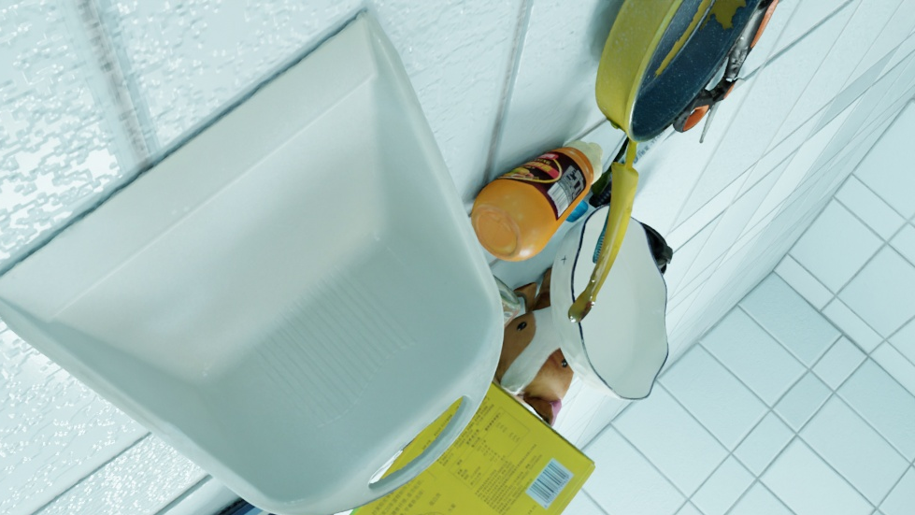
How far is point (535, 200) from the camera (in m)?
0.67
